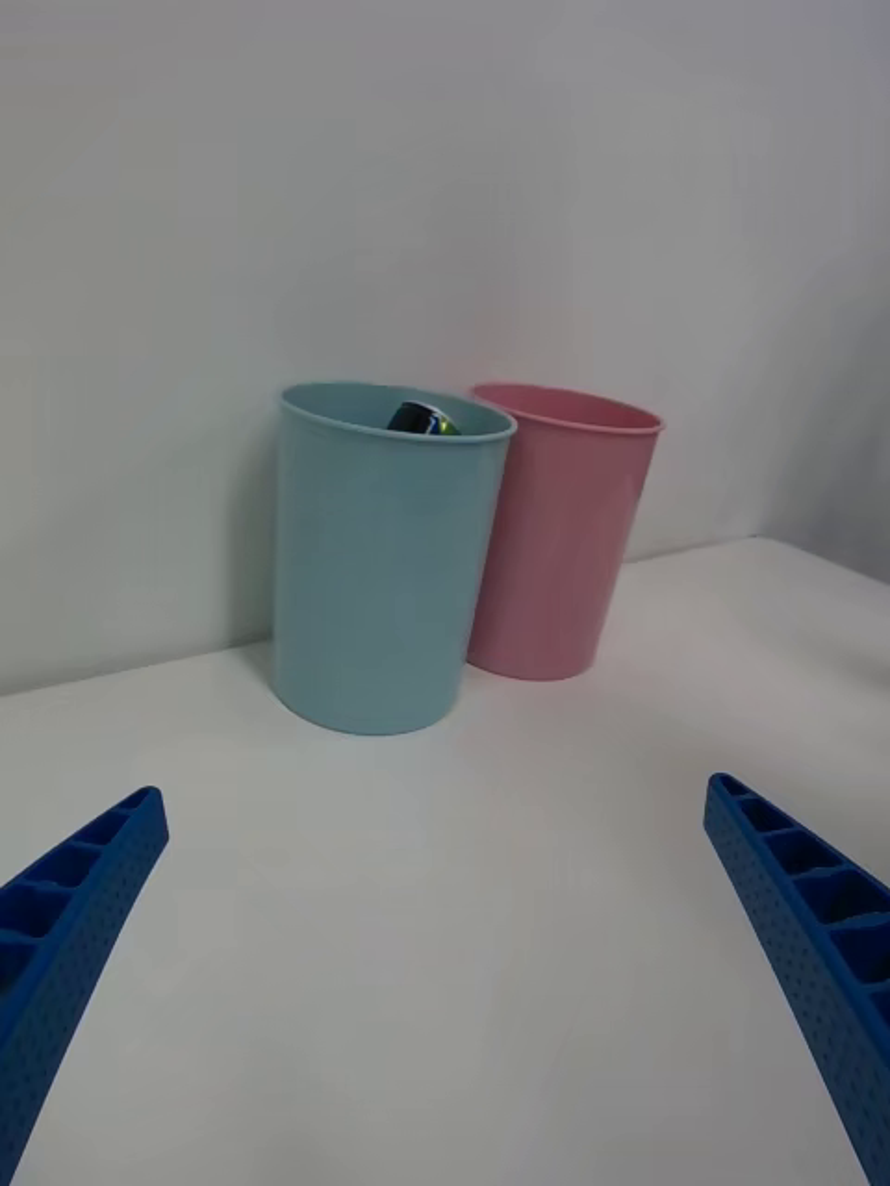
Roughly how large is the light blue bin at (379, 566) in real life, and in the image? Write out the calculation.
True span ≈ 26.4 cm
Opposite edges: (366, 732), (401, 387)
Span in the image = √((401 - 366)² + (732 - 387)²) = 347 px
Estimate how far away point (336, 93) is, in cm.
48.4
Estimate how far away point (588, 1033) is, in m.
0.316
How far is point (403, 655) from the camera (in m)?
0.483
